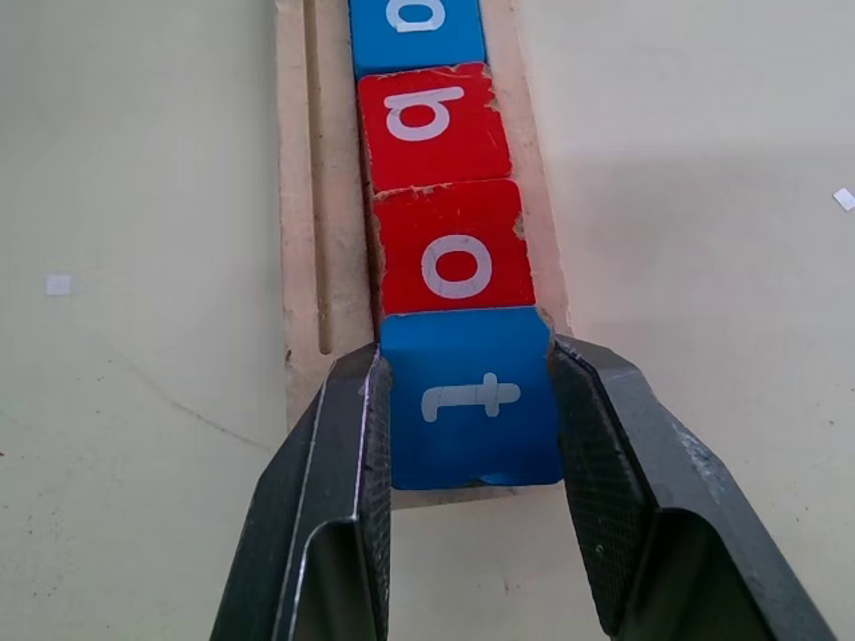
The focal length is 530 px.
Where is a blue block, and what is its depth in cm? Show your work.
Pixel: (458, 361)
Edge pixels: (463, 311), (477, 481)
Span in the image = √((477 − 463)² + (481 − 311)²) = 171 px
Real span ≈ 3.1 cm
Depth = focal length × real span / span in the image = 530 × 3.1 / 171 = 9.6 cm
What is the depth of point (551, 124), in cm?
13.0
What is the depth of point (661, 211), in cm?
12.4
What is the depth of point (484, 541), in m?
0.097
